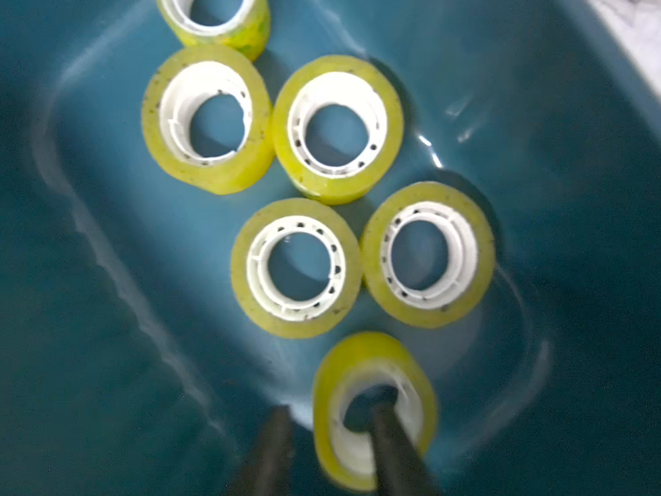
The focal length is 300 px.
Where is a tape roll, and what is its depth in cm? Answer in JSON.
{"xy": [340, 80], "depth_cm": 11.1}
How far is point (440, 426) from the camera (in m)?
0.125
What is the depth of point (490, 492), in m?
0.112
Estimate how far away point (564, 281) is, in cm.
10.9
